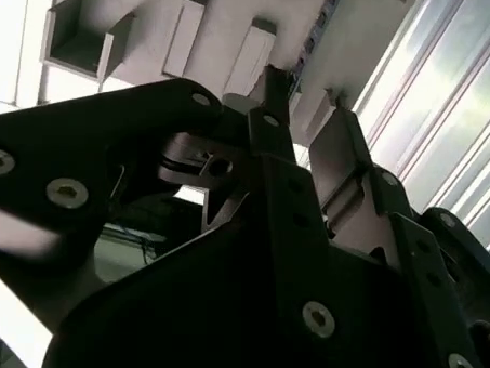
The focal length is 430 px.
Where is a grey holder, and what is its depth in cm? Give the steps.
Pixel: (73, 49)
Edges: (46, 23), (124, 50)
Size in the image = √((124 − 46)² + (50 − 23)²) = 83 px
Real size ≈ 4.7 cm
Distance = focal length × real size / size in the image = 430 × 4.7 / 83 = 24.3 cm
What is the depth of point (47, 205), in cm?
6.8
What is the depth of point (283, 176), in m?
0.095
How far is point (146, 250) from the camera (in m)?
1.282
